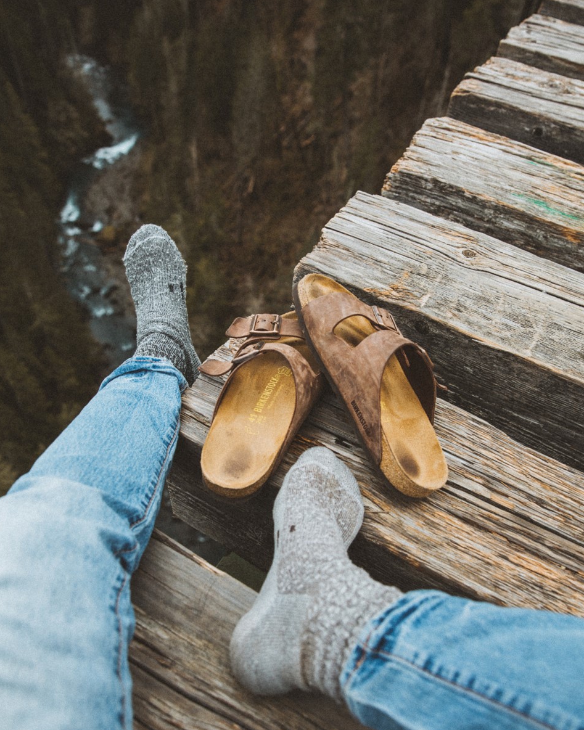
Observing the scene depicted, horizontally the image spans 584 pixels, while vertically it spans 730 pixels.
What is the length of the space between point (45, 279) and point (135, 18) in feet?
38.0

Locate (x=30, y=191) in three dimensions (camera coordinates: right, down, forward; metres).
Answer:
(-8.07, -5.36, 14.54)

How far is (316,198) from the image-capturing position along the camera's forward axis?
39.6 ft

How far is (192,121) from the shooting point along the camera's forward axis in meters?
14.3

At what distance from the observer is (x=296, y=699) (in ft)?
2.02

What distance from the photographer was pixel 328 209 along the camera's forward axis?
38.3 feet

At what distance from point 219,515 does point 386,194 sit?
88cm

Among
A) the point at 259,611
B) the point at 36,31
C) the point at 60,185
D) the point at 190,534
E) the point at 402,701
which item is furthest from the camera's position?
the point at 36,31

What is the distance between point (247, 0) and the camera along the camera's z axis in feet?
41.4

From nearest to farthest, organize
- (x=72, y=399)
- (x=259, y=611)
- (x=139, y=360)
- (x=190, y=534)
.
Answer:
(x=259, y=611), (x=139, y=360), (x=190, y=534), (x=72, y=399)

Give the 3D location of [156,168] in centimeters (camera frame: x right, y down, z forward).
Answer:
(-413, -603, 1442)

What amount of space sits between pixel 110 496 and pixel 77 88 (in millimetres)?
21095

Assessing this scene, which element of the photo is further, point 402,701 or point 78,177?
point 78,177

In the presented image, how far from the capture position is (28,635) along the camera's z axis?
495mm

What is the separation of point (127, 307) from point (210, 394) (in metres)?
12.6

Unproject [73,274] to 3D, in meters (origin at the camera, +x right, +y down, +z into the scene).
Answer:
(-6.29, -2.60, 13.60)

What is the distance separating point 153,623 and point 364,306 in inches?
23.9

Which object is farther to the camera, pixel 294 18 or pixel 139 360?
pixel 294 18

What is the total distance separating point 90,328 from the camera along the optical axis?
1250 cm

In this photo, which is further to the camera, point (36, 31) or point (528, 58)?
point (36, 31)

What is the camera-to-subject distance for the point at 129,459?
29.0 inches

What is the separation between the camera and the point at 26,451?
12.0m

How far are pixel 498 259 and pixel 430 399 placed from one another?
0.44m
